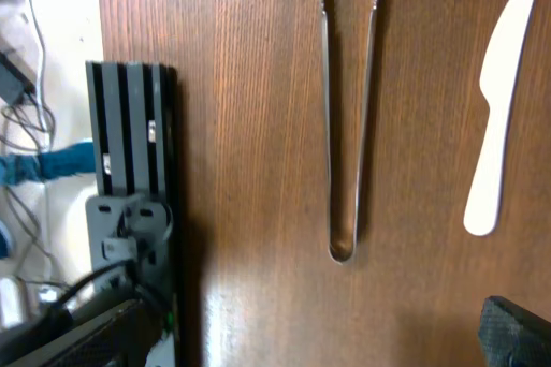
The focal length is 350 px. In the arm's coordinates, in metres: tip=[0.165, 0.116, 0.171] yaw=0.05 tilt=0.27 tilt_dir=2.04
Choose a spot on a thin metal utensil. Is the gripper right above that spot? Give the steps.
Thin metal utensil: pixel (342, 255)
Where the gripper would land: (343, 189)
Gap right in the picture ≈ 0.000 m
Gap up in the picture ≈ -0.055 m
Picture right, in the arm's axes = (cos(yaw), sin(yaw)) = (cos(0.05), sin(0.05)) = (0.999, 0.050)
Picture up, in the arm's axes = (-sin(yaw), cos(yaw)) = (-0.050, 0.999)
Move = gap right × picture right + gap up × picture up = 0.000 × (0.999, 0.050) + (-0.055) × (-0.050, 0.999) = (0.003, -0.055) m
Goal = tip + move = (0.165, 0.116) + (0.003, -0.055) = (0.168, 0.061) m
Length of the move = √(0.003² + (-0.055)²) = 0.055 m
Lined up (within 0.02 m)? 0.055 ≥ 0.02, so no
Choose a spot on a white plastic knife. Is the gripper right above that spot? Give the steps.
White plastic knife: pixel (504, 49)
Where the gripper would land: (343, 189)
Gap right in the picture ≈ 0.108 m
Gap up in the picture ≈ 0.102 m
Picture right, in the arm's axes = (cos(yaw), sin(yaw)) = (cos(0.05), sin(0.05)) = (0.999, 0.050)
Picture up, in the arm's axes = (-sin(yaw), cos(yaw)) = (-0.050, 0.999)
Move = gap right × picture right + gap up × picture up = 0.108 × (0.999, 0.050) + 0.102 × (-0.050, 0.999) = (0.103, 0.107) m
Goal = tip + move = (0.165, 0.116) + (0.103, 0.107) = (0.268, 0.223) m
Length of the move = √(0.103² + 0.107²) = 0.149 m
Lined up (within 0.02 m)? 0.149 ≥ 0.02, so no
